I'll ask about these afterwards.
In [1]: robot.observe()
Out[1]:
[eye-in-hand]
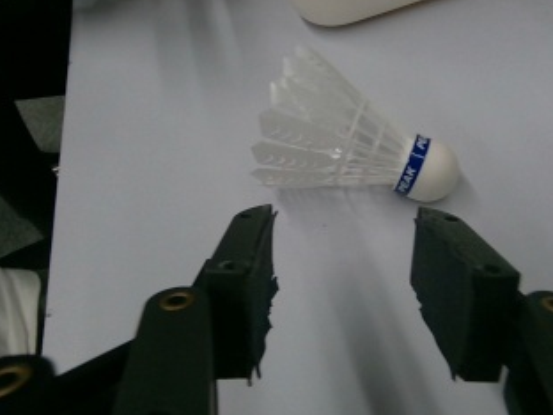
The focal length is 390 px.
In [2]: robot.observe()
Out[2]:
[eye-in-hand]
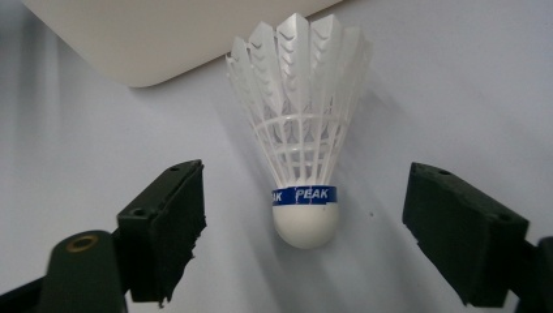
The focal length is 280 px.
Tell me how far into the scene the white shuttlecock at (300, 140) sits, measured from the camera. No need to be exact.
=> 11 cm.
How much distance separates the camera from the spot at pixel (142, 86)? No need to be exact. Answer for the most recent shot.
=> 17 cm.
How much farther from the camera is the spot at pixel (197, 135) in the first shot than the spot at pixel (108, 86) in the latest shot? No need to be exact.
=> 3 cm.
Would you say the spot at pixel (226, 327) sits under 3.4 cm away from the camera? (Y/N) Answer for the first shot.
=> N.
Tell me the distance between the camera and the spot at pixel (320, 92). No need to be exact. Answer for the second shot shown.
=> 11 cm.
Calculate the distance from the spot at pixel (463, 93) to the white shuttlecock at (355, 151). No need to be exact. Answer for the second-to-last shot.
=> 9 cm.
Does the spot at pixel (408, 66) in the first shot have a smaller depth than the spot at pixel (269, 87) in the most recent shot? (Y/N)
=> N.
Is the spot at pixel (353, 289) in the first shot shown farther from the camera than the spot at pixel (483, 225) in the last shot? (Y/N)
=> Y.
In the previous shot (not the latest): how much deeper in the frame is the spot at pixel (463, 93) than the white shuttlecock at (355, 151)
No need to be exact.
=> 4 cm.
